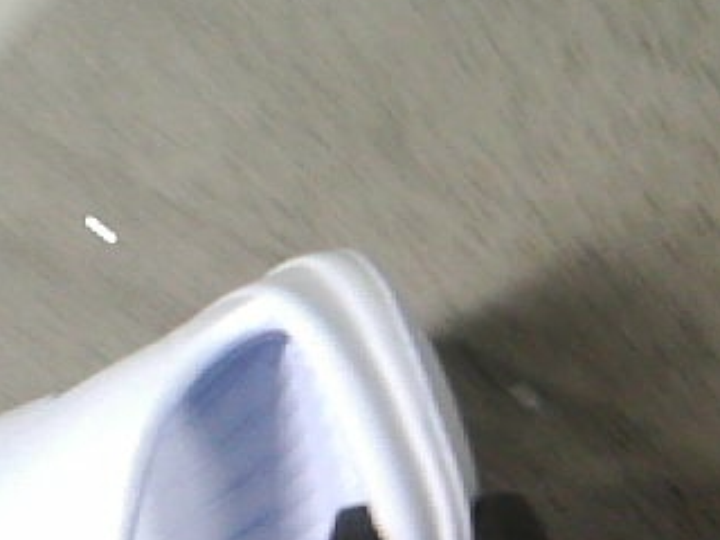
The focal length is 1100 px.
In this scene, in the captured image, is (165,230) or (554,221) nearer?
(554,221)

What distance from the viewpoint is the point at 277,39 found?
0.381m

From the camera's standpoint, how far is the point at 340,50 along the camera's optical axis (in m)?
0.353

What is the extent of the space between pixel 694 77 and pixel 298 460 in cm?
14.9

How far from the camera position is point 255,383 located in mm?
159

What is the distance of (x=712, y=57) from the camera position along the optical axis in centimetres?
25.2

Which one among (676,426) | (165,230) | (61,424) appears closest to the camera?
(61,424)

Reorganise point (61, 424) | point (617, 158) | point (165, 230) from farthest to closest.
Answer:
1. point (165, 230)
2. point (617, 158)
3. point (61, 424)

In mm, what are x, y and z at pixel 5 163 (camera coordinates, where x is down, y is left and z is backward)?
(-46, 152, -491)

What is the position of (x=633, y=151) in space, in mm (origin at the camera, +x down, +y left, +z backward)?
(-28, -65, -259)

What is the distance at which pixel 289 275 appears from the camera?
0.135m

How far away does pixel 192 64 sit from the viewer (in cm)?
41.3

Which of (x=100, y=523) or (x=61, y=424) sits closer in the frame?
(x=100, y=523)

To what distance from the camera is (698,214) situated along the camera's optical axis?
0.789ft

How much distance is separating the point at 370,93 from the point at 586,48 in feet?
0.257

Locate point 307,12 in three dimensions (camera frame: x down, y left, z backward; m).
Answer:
(-0.087, 0.018, -0.374)

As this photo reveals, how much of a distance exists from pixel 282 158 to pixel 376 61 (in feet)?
0.146

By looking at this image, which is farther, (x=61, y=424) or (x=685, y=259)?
(x=685, y=259)

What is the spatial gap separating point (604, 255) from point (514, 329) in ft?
0.095

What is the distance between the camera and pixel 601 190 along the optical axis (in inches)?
10.29

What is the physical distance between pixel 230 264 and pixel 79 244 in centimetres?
9.4

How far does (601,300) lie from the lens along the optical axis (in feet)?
0.822

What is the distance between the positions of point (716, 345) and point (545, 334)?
0.044 metres
